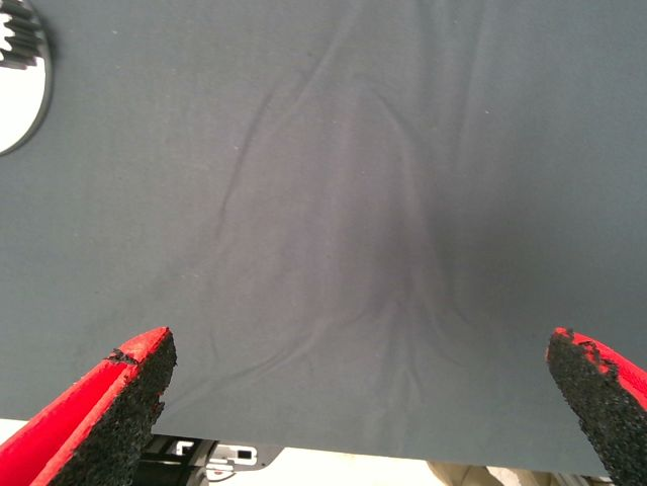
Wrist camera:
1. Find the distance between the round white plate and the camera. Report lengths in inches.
10.4
